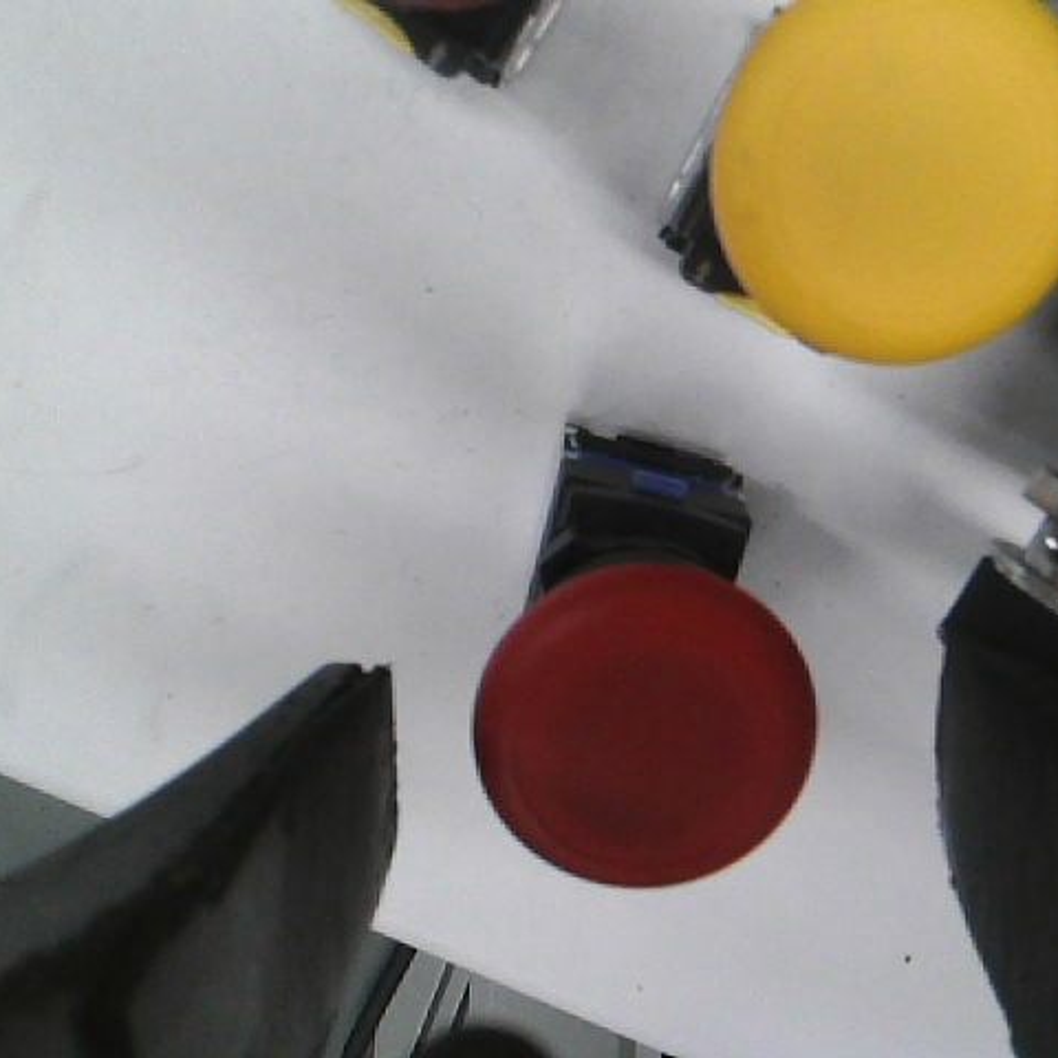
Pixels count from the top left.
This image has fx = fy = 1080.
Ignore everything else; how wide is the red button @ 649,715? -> ~1.5 inches.
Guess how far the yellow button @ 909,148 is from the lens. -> ~4.1 inches.
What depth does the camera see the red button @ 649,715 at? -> ~4.6 inches.
